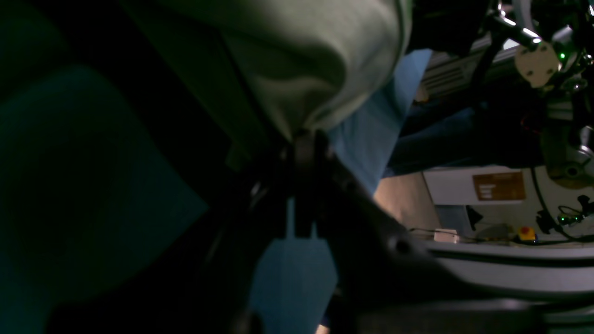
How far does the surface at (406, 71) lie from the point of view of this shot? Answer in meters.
roughly 0.290 meters
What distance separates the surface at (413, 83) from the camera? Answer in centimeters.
roughly 30.4 centimeters
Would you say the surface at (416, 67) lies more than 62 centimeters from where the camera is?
no
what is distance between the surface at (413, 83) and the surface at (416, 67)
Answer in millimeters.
roughly 23 millimeters
